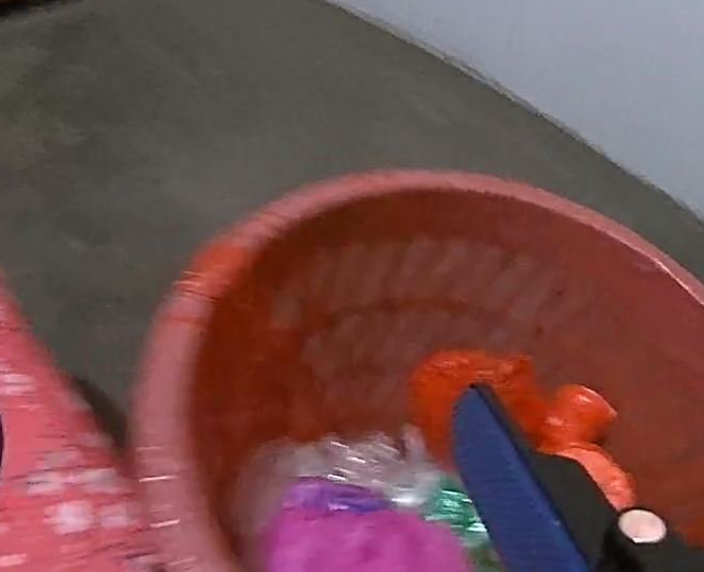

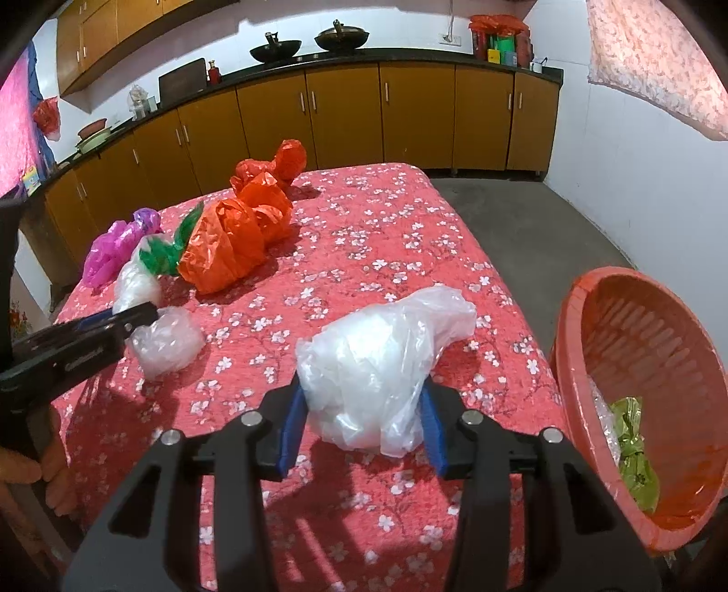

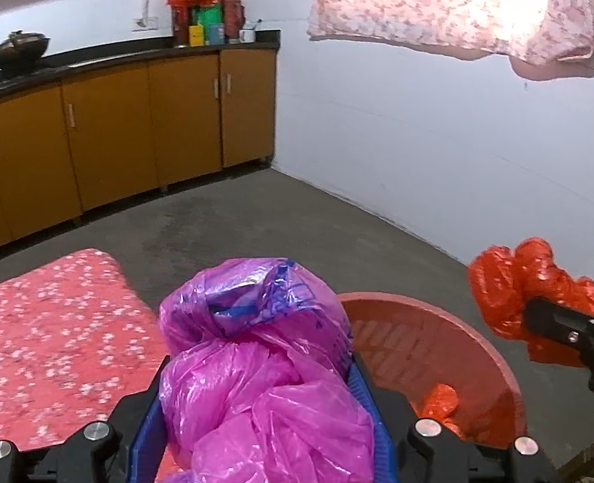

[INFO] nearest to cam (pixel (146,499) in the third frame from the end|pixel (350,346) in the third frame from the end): Pixel (146,499) in the third frame from the end
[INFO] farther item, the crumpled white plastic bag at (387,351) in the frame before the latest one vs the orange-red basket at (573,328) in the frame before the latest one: The orange-red basket
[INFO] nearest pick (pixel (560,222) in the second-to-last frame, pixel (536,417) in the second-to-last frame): Pixel (536,417) in the second-to-last frame
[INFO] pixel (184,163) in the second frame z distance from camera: 1281 mm
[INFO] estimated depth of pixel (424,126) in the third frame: 1322 mm
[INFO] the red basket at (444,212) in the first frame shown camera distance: 328 mm
